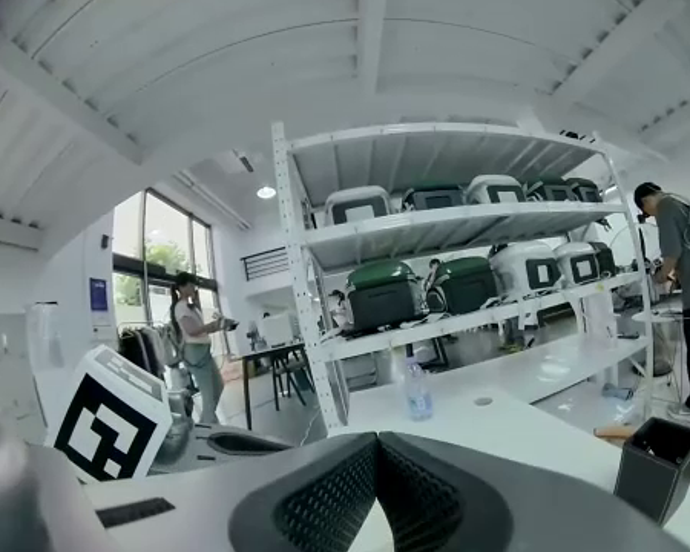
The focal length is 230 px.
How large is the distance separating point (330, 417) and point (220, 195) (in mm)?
5960

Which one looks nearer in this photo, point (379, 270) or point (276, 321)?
point (379, 270)

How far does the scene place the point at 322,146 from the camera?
94.8 cm

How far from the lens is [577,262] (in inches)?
34.72

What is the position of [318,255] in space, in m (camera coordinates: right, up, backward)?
(-0.124, 0.096, -1.089)

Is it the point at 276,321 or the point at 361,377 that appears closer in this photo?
the point at 276,321

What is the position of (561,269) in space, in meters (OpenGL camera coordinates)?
(1.116, 0.086, -0.911)

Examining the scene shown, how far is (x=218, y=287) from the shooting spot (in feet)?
19.578

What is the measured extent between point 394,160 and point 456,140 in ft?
1.031

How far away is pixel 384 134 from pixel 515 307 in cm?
88.7

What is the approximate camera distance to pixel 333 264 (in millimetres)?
1326

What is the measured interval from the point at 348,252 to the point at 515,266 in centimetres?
78.9

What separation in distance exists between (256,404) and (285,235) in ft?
8.493

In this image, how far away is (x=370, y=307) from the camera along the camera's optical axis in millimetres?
899

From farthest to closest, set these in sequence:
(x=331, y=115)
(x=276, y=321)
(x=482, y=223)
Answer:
(x=276, y=321)
(x=331, y=115)
(x=482, y=223)

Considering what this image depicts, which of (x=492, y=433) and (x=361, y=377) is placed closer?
(x=492, y=433)

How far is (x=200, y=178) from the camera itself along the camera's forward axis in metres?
4.698

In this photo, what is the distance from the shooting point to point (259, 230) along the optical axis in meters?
6.490

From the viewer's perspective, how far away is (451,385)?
40.83 inches

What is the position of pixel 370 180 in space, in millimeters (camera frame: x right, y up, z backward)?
(132, 544, -1293)

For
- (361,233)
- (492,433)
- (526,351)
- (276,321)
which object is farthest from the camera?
(276,321)

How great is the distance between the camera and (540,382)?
765 mm

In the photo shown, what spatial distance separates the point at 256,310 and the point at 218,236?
7.599 feet
